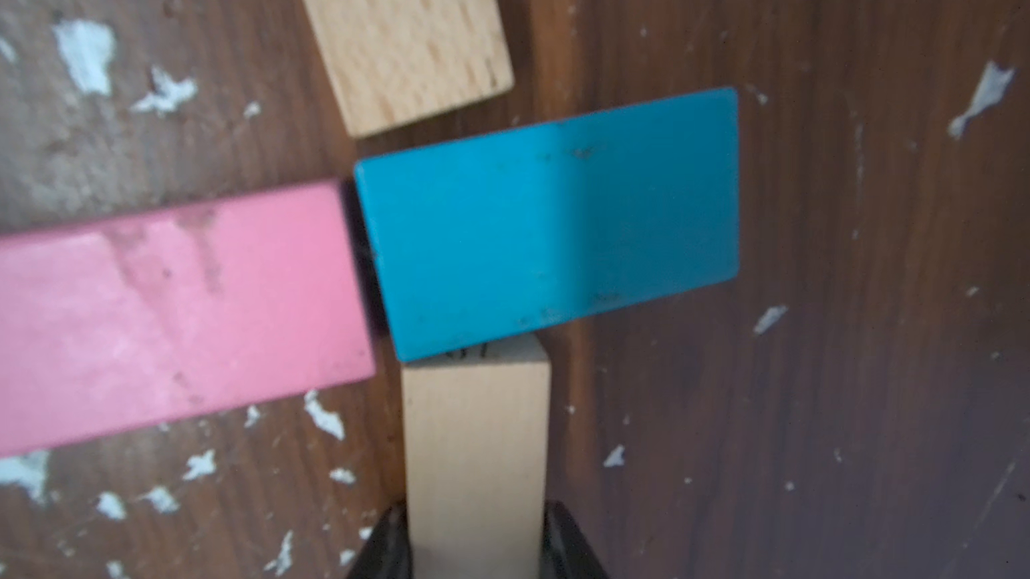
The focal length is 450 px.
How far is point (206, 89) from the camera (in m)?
0.068
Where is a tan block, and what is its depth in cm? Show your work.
Position in the image: (477, 429)
Endpoints: (406, 505), (543, 505)
Size in pixels = 543 - 406 = 137 px
Physical size ≈ 2.3 cm
Depth = focal length * physical size / size in pixels = 450 * 2.3 / 137 = 7.6 cm
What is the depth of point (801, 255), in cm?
9.3
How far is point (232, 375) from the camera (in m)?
0.064
